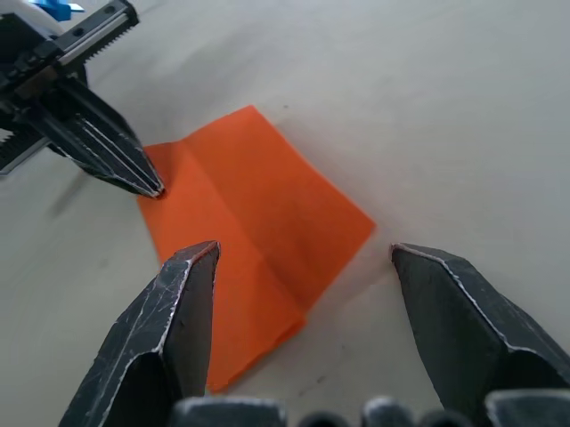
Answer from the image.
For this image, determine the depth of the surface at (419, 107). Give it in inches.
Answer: 5.4 in
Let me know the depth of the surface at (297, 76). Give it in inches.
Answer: 6.8 in
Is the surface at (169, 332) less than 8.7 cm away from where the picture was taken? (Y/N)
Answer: Y
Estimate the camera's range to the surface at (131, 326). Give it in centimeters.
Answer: 6.3 cm
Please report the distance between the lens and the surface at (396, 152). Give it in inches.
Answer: 5.1 in
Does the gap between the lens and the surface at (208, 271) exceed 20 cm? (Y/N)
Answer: N
